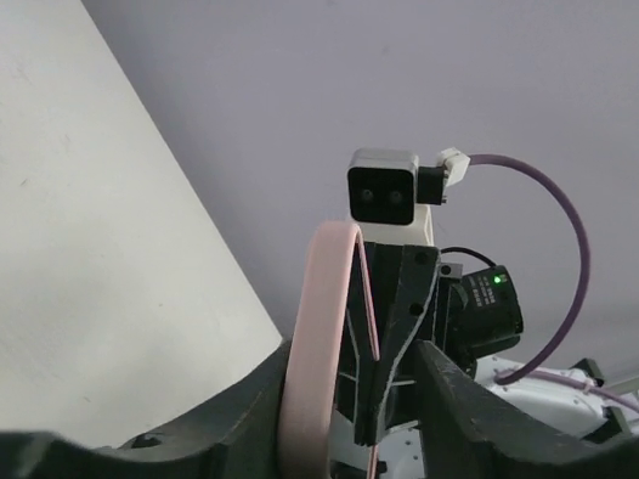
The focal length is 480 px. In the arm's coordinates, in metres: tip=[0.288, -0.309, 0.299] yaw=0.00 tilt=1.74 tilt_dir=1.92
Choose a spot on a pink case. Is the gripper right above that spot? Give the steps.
Pink case: pixel (312, 368)
Where the gripper would land: left of the image
Offset right in the image ~ -0.020 m (measured parallel to the ground, though from here the point appears right of the landing spot)
Offset up in the image ~ -0.032 m
Image right, in the arm's axes = (cos(yaw), sin(yaw)) = (cos(0.00), sin(0.00)) = (1.000, 0.000)
Image up, in the arm's axes = (-sin(yaw), cos(yaw)) = (0.000, 1.000)
Move = offset right * image right + offset up * image up = -0.020 * (1.000, 0.000) + (-0.032) * (0.000, 1.000) = (-0.020, -0.032) m
Target = tip + move = (0.288, -0.309) + (-0.020, -0.032) = (0.268, -0.341) m
Length of the move = sqrt((-0.020)**2 + (-0.032)**2) = 0.038 m
Lined up (within 0.02 m)? 0.038 >= 0.02, so no
